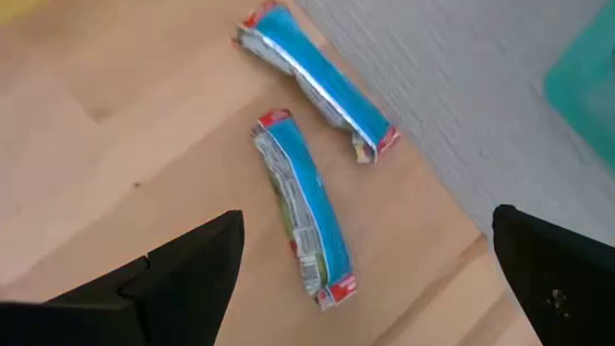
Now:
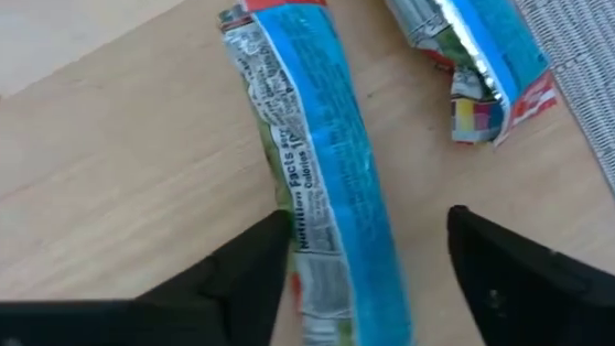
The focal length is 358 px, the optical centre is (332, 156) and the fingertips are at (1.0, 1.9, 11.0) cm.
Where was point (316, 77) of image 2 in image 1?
[294, 150]
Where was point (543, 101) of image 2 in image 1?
[394, 138]
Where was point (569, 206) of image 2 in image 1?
[416, 183]
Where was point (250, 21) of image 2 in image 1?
[264, 131]
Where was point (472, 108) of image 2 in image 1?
[362, 148]
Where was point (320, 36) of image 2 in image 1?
[293, 133]
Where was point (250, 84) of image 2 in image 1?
[266, 157]
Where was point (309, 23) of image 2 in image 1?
[287, 127]
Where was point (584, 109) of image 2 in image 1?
[413, 137]
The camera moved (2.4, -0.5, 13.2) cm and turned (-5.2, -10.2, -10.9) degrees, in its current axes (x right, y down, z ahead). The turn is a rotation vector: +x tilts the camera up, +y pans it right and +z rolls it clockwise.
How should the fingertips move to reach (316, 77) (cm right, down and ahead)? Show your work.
In image 1: (294, 150)
Lens distortion: small
With the camera's turn undone = (294, 150) rotated by (5.2, 10.2, 10.9) degrees = (362, 116)
Parallax in x = 362 - 316 = 46 px
Pixels from centre = 362 - 332 = 30 px
Depth = (focal length * move right - pixels from centre * move ahead) / parallax = (358 * 2.4 - 30 * 13.2) / 46 = (859.2 - 396) / 46 = 463.2 / 46 = 10.1 cm
Right of the camera = (x - centre x) * depth / focal length = (316 - 332) * 10.1 / 358 = -0.5 cm
Down from the camera = (y - centre y) * depth / focal length = (77 - 156) * 10.1 / 358 = -2.2 cm
From the fingertips = (right, down, depth) - fingertips = (-0.5, -2.2, 10.1) - (1.0, 1.9, 11.0) = (-1.5, -4.1, -0.9) cm
Would closing now pinch that exact spot? no
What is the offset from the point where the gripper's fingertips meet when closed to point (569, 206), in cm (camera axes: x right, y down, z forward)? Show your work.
In image 1: (416, 183)
Lens distortion: small
With the camera's turn undone = (416, 183) rotated by (5.2, 10.2, 10.9) degrees = (482, 174)
Parallax in x = 482 - 569 = -87 px
Pixels from centre = 482 - 332 = 150 px
Depth = (focal length * move right - pixels from centre * move ahead) / parallax = (358 * 2.4 - 150 * 13.2) / (-87) = (859.2 - 1980) / (-87) = -1120.8 / (-87) = 12.9 cm
Right of the camera = (x - centre x) * depth / focal length = (569 - 332) * 12.9 / 358 = 8.5 cm
Down from the camera = (y - centre y) * depth / focal length = (206 - 156) * 12.9 / 358 = 1.8 cm
From the fingertips = (right, down, depth) - fingertips = (8.5, 1.8, 12.9) - (1.0, 1.9, 11.0) = (7.5, -0.1, 1.9) cm
Would closing now pinch that exact spot? no
